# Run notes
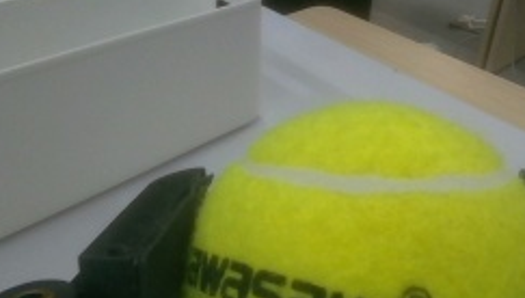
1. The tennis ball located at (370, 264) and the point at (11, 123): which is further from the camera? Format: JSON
{"answer": "point at (11, 123)"}
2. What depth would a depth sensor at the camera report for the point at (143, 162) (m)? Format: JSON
{"answer_m": 0.31}
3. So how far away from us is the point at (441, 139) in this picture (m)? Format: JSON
{"answer_m": 0.07}
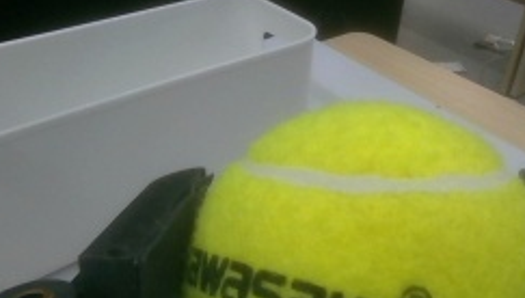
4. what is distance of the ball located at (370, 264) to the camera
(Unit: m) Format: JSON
{"answer_m": 0.06}
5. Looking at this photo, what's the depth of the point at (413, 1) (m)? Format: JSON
{"answer_m": 2.45}
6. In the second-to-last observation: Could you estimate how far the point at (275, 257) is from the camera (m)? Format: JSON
{"answer_m": 0.07}
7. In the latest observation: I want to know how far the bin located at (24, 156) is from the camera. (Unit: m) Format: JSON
{"answer_m": 0.22}
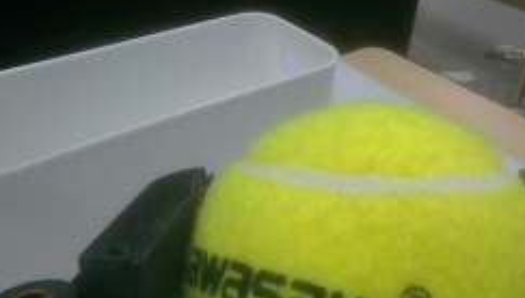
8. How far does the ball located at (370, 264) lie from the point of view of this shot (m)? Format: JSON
{"answer_m": 0.06}
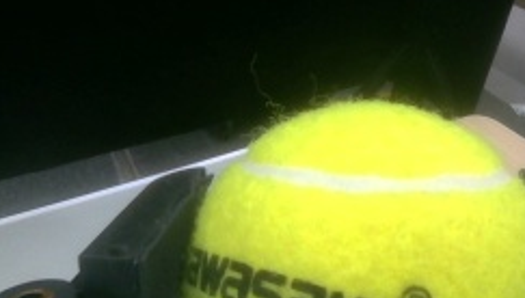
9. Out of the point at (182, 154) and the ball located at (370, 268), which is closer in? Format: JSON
{"answer": "ball located at (370, 268)"}
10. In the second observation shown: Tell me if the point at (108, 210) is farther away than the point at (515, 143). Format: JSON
{"answer": false}
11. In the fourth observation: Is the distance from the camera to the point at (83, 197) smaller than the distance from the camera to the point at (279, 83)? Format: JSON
{"answer": true}
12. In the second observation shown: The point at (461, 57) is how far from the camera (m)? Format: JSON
{"answer_m": 1.93}
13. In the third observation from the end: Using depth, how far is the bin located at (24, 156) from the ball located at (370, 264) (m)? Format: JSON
{"answer_m": 0.20}
